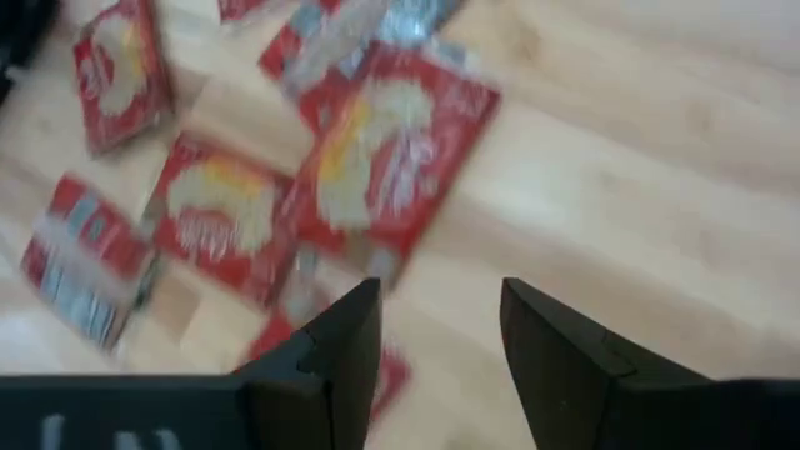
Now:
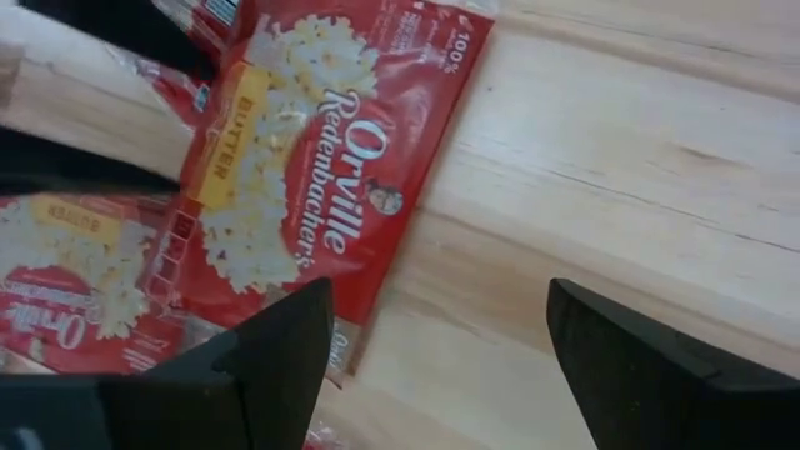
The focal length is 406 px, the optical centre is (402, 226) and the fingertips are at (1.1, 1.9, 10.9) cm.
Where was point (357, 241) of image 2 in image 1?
[408, 210]
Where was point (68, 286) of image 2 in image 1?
[219, 222]
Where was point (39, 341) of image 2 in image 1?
[195, 256]
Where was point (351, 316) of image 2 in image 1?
[397, 253]
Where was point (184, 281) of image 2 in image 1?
[300, 222]
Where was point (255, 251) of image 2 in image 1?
[346, 209]
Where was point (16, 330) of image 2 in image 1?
[181, 247]
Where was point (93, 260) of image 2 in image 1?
[238, 207]
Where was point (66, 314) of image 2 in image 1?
[215, 239]
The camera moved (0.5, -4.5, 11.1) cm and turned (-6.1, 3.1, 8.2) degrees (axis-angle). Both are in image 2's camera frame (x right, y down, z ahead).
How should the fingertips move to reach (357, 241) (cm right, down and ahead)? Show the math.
Match in image 1: (408, 210)
Lens distortion: small
Without the rotation = (408, 210) rotated by (6.1, -3.1, -8.2) degrees = (381, 167)
Shift in y = 167 - 241 = -74 px
Pixels from centre = 167 - 226 = -59 px
Depth = (focal length * move down - pixels from centre * move ahead) / shift = (406 * (-4.5) - (-59) * 11.1) / (-74) = (-1827 - (-654.9)) / (-74) = -1172.1 / (-74) = 15.8 cm
Right of the camera = (x - centre x) * depth / focal length = (357 - 402) * 15.8 / 406 = -1.8 cm
Down from the camera = (y - centre y) * depth / focal length = (241 - 226) * 15.8 / 406 = 0.6 cm
From the fingertips = (right, down, depth) - fingertips = (-1.8, 0.6, 15.8) - (1.1, 1.9, 10.9) = (-2.9, -1.3, 4.9) cm
If I closed now, would that point be between the fingertips? no
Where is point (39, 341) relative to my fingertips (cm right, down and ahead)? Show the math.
Match in image 1: (195, 256)
Lens distortion: small
Without the rotation = (195, 256) rotated by (6.1, -3.1, -8.2) degrees = (171, 245)
Shift in x = 171 - 39 = 132 px
Pixels from centre = 171 - 402 = -231 px
Depth = (focal length * move right - pixels from centre * move ahead) / shift = (406 * 0.5 - (-231) * 11.1) / 132 = (203 - (-2564.1)) / 132 = 2767.1 / 132 = 21.0 cm
Right of the camera: about -19.0 cm
Down from the camera: about 6.0 cm
From the fingertips = (right, down, depth) - fingertips = (-19.0, 6.0, 21.0) - (1.1, 1.9, 10.9) = (-20.1, 4.1, 10.1) cm
If I closed now, would that point be between the fingertips? no
